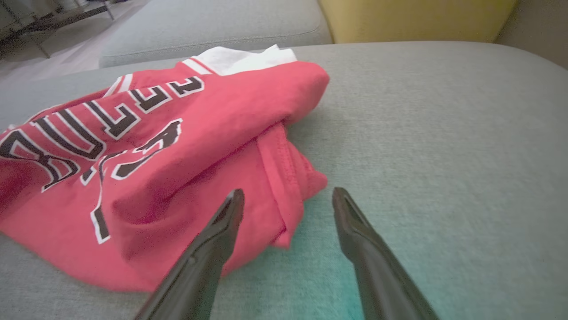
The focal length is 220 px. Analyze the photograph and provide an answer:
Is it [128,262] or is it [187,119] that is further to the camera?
[187,119]

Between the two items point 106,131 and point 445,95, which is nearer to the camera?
point 106,131

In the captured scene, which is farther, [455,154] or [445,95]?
[445,95]

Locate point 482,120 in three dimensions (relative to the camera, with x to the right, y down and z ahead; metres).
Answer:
(0.175, -0.051, 0.188)

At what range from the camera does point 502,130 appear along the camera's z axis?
0.586ft

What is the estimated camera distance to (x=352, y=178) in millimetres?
158

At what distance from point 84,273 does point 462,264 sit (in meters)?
0.219

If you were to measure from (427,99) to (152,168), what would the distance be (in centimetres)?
23.9

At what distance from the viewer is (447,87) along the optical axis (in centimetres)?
22.0

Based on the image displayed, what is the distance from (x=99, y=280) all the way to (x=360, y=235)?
144 mm

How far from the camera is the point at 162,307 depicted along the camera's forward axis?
0.187ft

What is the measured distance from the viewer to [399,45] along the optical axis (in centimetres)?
30.6

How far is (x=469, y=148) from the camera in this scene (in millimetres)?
169

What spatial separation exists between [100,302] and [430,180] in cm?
22.5

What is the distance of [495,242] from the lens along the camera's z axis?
0.127m

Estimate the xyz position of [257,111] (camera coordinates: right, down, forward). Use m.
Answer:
(-0.017, -0.042, 0.137)

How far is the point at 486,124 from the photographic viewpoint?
184 mm

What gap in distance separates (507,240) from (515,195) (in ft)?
0.124

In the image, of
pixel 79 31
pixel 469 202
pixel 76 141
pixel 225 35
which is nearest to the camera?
pixel 469 202

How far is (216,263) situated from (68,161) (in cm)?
17.6

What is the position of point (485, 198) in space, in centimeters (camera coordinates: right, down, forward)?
(13.6, 1.4, 14.3)

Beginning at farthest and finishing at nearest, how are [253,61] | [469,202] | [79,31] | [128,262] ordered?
[79,31]
[253,61]
[469,202]
[128,262]

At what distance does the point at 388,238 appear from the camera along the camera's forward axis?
13.2 cm
